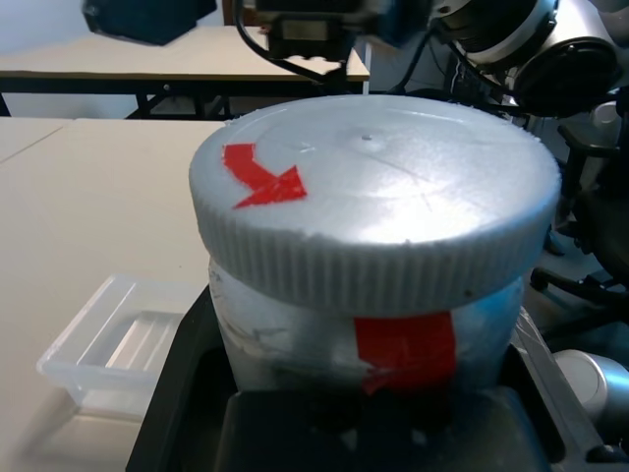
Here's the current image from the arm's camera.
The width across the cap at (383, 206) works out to 2.2 in.
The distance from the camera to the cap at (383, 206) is 2.3 in.
